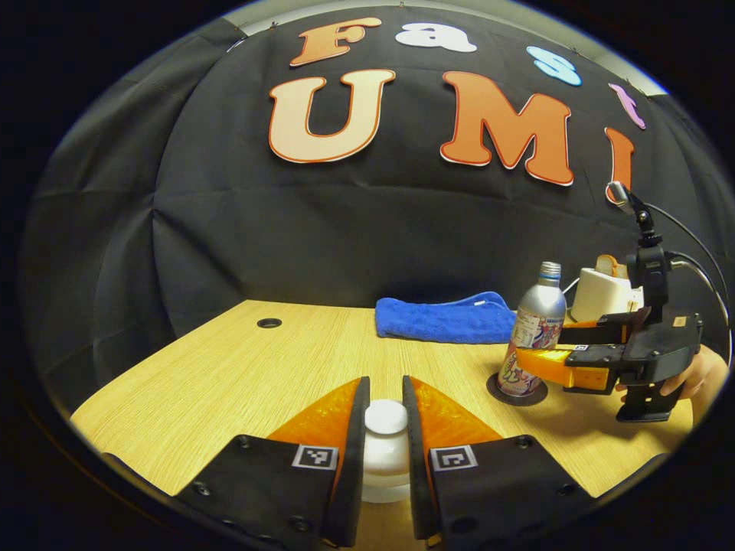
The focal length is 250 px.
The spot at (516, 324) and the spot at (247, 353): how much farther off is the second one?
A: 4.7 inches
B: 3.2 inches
A

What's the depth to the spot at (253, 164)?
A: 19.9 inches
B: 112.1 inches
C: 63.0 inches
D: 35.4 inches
A

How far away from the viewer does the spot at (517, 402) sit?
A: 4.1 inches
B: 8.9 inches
B

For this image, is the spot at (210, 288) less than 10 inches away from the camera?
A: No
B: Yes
A

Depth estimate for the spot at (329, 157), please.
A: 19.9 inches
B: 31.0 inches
A

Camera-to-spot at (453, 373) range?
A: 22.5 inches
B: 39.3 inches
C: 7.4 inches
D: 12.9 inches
D

